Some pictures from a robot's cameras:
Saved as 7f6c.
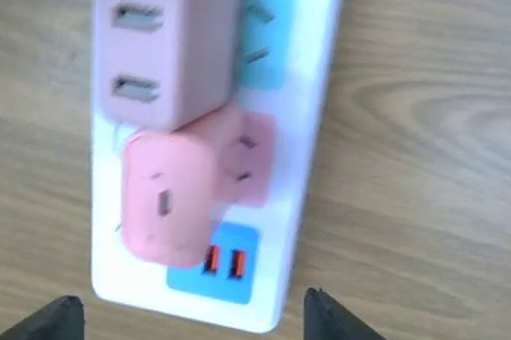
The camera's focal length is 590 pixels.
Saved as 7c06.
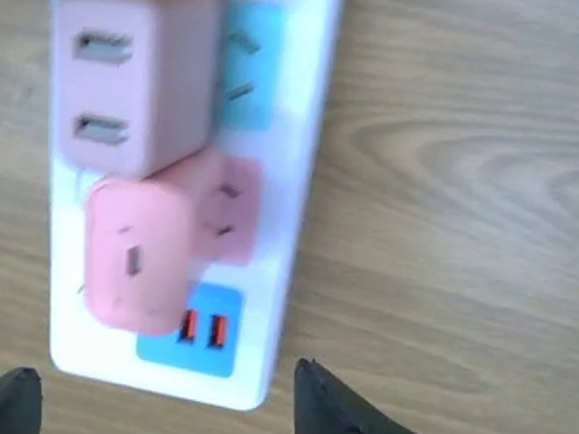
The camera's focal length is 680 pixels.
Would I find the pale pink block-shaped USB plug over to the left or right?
left
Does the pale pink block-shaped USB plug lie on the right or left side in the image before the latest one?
left
